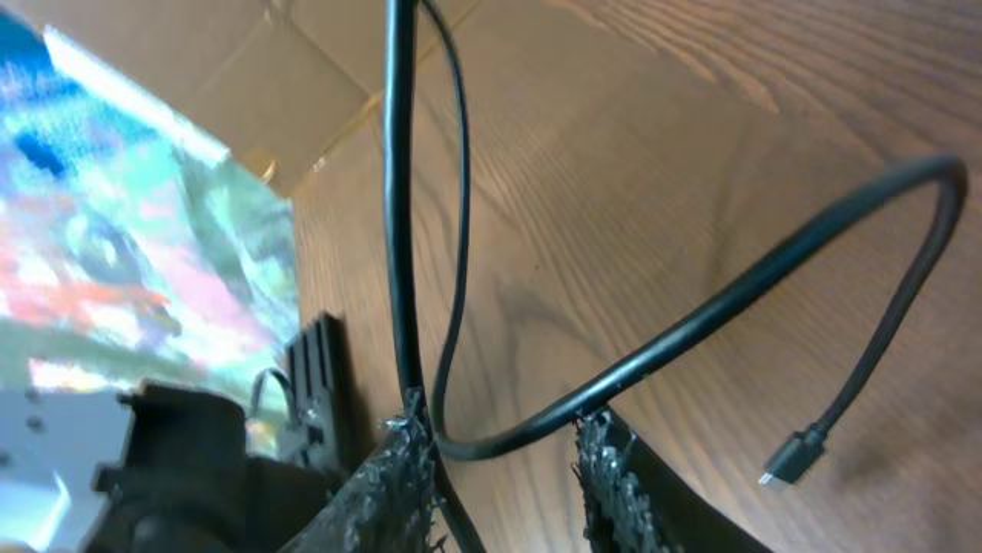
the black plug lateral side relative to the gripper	Right
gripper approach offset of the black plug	94 mm
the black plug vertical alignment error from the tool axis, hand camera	Down by 94 mm
